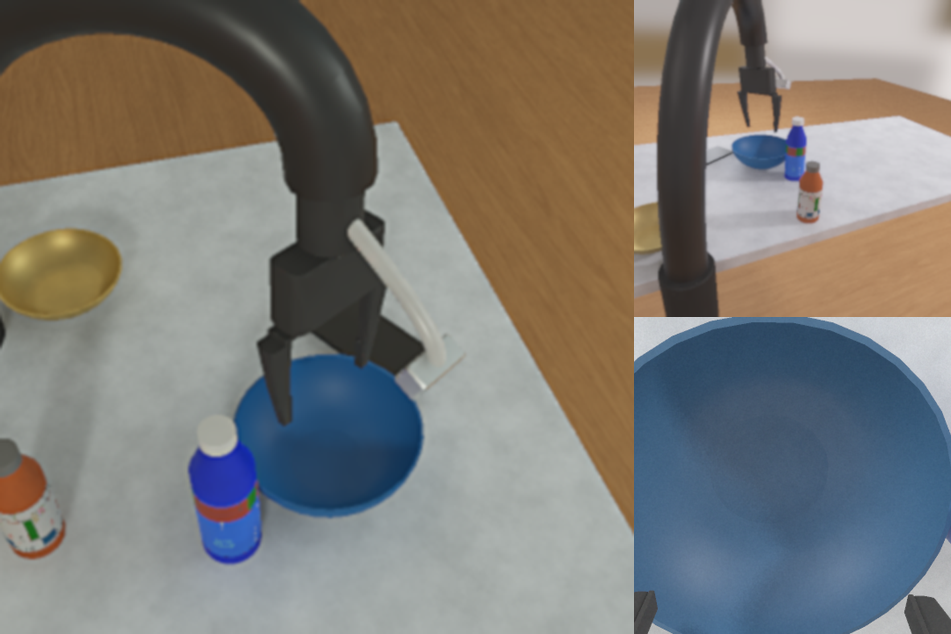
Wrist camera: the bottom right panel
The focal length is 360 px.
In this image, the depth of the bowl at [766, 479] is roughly 22.6 centimetres.
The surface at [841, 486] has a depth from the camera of 23.1 centimetres.
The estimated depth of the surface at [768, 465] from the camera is 22.2 centimetres.
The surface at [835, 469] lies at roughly 22.7 centimetres from the camera.
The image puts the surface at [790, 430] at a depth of 21.4 centimetres.
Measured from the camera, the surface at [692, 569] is 22.2 centimetres away.
